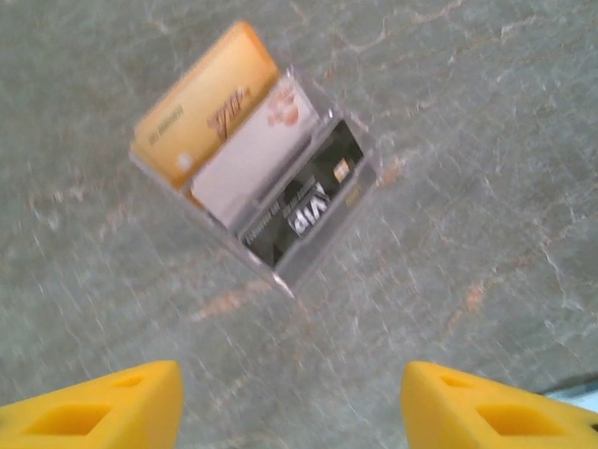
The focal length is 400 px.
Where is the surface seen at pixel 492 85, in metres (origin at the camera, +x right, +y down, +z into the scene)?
(0.145, -0.104, 0.304)

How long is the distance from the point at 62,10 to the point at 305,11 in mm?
182

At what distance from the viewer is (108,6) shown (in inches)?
11.69

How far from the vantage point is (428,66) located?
304 mm

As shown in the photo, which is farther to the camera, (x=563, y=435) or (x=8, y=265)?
(x=8, y=265)

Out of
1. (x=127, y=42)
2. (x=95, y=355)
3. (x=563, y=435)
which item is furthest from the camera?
(x=127, y=42)

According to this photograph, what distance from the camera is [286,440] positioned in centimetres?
24.0

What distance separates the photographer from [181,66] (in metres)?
0.29

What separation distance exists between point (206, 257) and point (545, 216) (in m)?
0.24

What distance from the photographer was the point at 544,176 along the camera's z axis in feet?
0.95

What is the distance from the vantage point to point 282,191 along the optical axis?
22.5 cm

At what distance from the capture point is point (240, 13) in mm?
303

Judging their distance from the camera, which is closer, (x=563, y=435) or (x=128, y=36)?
(x=563, y=435)

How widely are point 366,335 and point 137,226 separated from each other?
166mm

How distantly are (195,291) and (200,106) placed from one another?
11.6 centimetres

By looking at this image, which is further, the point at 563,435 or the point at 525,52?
the point at 525,52

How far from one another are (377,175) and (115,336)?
0.20m

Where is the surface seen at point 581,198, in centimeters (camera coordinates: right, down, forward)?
(20.1, -1.9, 28.9)

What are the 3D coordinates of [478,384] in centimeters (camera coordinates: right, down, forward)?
(3.5, 3.1, 7.8)

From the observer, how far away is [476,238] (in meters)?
0.28

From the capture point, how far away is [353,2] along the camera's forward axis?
31.2 centimetres

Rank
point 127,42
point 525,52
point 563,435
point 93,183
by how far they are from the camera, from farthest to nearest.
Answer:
point 525,52 → point 127,42 → point 93,183 → point 563,435

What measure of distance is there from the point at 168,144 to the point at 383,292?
162mm
